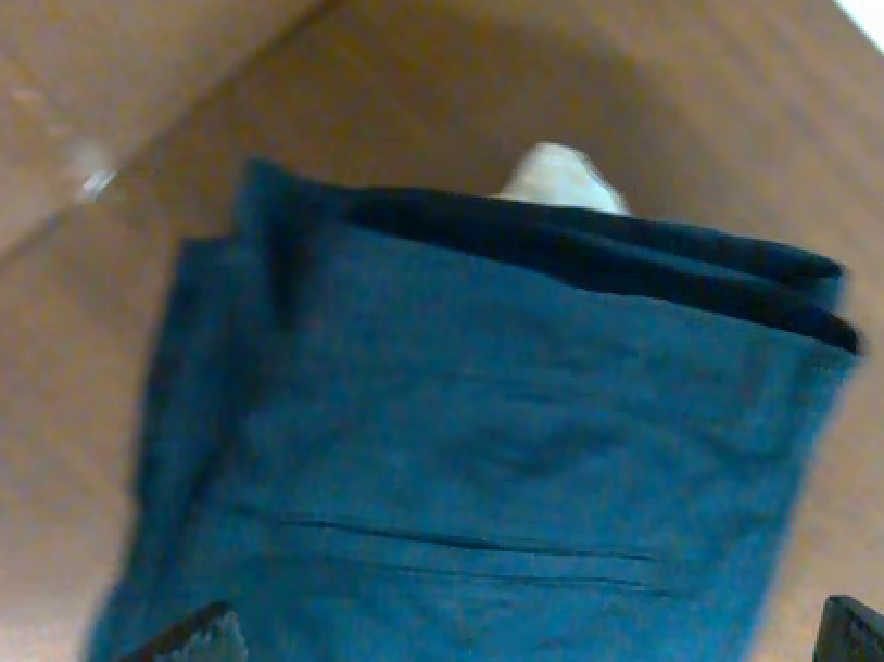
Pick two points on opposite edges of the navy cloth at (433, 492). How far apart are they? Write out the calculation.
Real span ~ 29.3 cm
Endpoints: (142, 433), (774, 563)
Span in the image = sqrt((774 - 142)**2 + (563 - 433)**2) = 645 px
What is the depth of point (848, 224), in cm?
45.1
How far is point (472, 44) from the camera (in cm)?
40.7
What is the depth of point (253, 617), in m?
0.275
